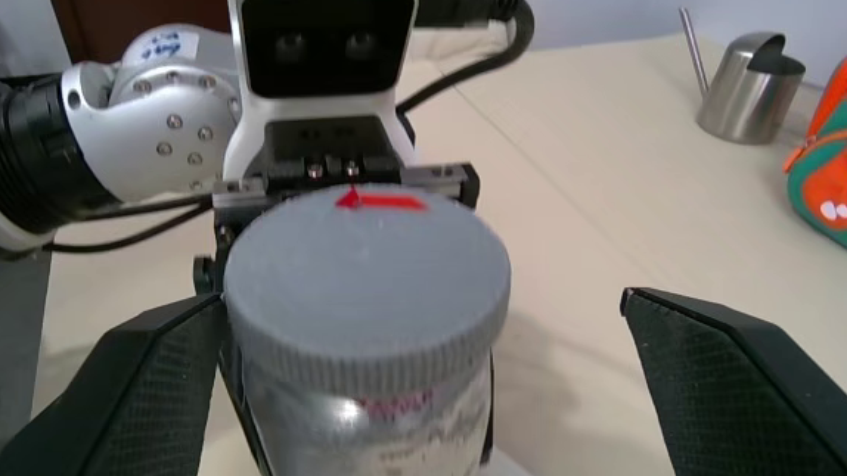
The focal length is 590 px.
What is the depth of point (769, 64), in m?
0.55
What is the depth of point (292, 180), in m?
0.15
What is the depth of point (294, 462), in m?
0.10
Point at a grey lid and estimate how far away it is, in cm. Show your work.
Location: (368, 301)
Opposite edges: (226, 291), (508, 291)
Span in pixels = 508 - 226 = 282 px
Real span: about 4.5 cm
Distance = focal length * real span / span in pixels = 590 * 4.5 / 282 = 9.4 cm
